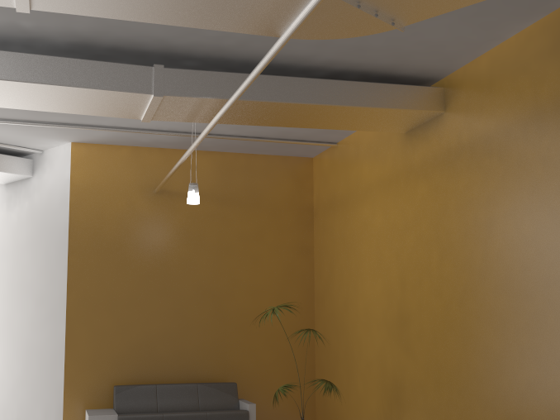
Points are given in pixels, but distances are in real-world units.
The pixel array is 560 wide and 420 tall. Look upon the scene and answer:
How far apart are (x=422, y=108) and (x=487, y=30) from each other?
1.43m

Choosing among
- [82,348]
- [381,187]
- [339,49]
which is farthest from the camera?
[82,348]

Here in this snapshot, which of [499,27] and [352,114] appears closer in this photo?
[499,27]

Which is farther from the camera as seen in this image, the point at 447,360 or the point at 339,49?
the point at 447,360

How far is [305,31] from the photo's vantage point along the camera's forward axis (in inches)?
242

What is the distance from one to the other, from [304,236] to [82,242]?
3.66 metres

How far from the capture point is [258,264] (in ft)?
39.7

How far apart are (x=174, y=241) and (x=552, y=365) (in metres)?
6.71

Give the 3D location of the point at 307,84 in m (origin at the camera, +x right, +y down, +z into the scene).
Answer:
(0.30, -1.36, 8.01)

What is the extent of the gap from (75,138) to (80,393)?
3893 millimetres

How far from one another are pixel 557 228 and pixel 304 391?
651 centimetres

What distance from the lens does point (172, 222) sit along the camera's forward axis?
1177 centimetres

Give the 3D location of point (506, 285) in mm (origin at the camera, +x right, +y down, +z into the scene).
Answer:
(2222, 742, 7211)

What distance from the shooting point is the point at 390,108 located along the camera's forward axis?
8285 mm

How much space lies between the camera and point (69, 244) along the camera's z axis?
36.9ft

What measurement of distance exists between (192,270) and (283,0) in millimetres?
6876

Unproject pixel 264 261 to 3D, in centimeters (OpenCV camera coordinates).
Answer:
(-25, 86, 1215)

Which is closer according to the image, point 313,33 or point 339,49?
point 313,33

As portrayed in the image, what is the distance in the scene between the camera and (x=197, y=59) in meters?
7.89

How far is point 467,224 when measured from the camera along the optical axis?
7.92m

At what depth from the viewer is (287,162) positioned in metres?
12.5

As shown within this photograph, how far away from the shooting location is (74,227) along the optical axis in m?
11.3

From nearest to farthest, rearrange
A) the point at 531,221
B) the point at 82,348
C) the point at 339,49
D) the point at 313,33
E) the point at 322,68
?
the point at 313,33 → the point at 531,221 → the point at 339,49 → the point at 322,68 → the point at 82,348
